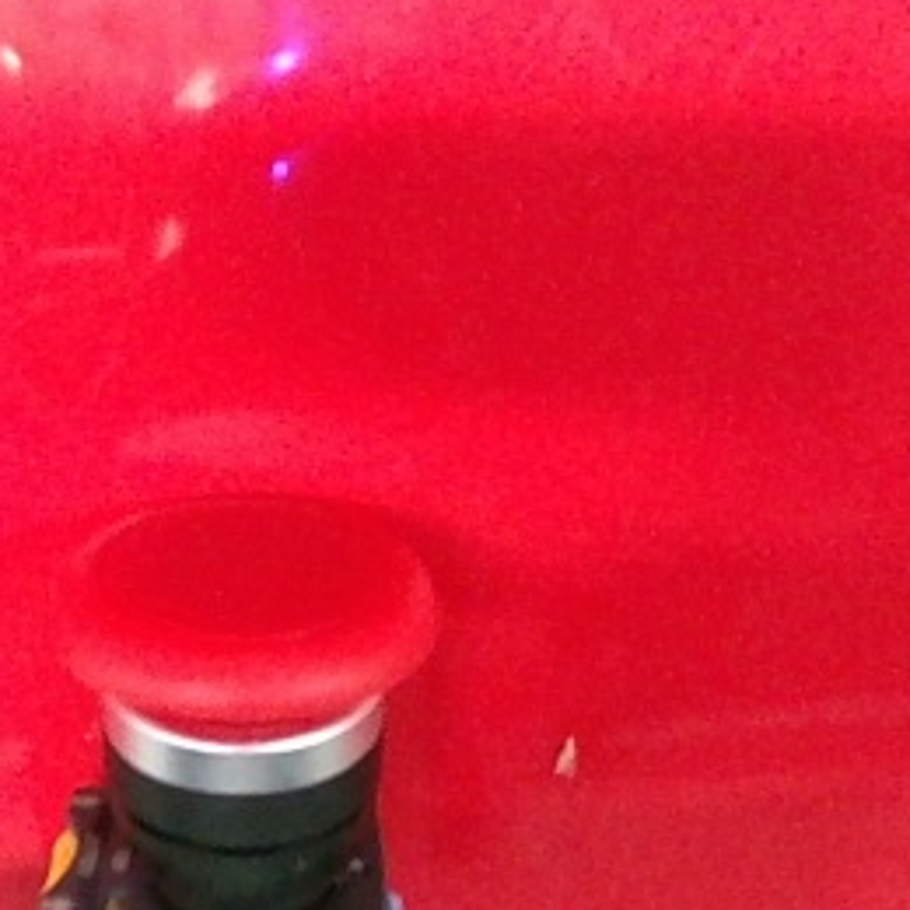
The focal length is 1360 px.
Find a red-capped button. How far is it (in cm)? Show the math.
Pixel: (264, 614)
Opposite edges: (71, 616), (435, 616)
Span in pixels = 435 - 71 = 364 px
Physical span ≈ 4.0 cm
Distance = focal length × physical span / span in pixels = 1360 × 4.0 / 364 = 14.9 cm
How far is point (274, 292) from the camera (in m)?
0.142
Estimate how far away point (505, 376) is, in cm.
14.6
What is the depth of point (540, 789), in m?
0.167
